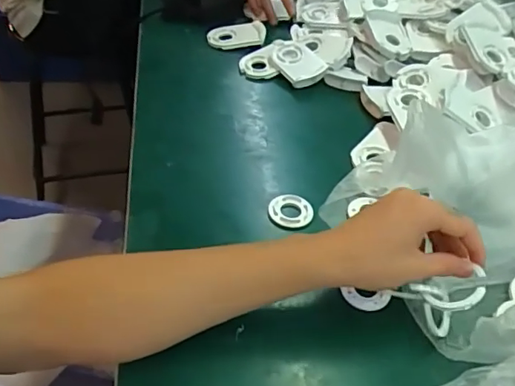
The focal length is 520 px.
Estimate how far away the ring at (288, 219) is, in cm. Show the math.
Endpoints: (267, 211), (313, 211)
Physical span ~ 4.6 cm
Span in the image = 313 - 267 = 46 px
Depth = focal length * physical span / span in the image = 520 * 4.6 / 46 = 52.0 cm
